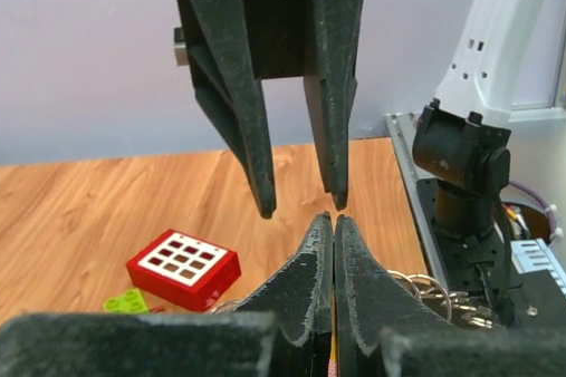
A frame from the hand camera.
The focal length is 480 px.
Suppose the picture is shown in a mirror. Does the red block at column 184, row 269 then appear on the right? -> yes
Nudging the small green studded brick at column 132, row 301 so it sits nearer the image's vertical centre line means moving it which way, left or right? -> right
